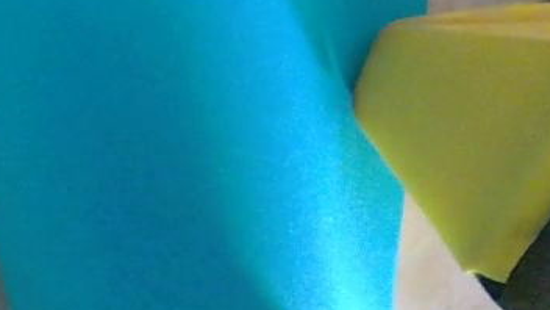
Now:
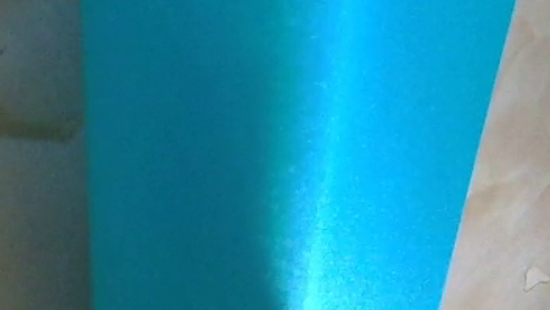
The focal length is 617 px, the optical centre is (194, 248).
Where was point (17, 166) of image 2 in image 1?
out of view
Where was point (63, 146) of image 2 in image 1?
out of view
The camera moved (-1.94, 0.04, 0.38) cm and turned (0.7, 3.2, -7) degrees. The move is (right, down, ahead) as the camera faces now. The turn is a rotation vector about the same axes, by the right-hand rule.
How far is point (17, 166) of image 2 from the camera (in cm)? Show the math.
In image 1: out of view, so can't triangulate
Depth ≈ 6.5 cm
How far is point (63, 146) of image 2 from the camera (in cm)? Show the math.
In image 1: out of view, so can't triangulate
Depth ≈ 6.7 cm
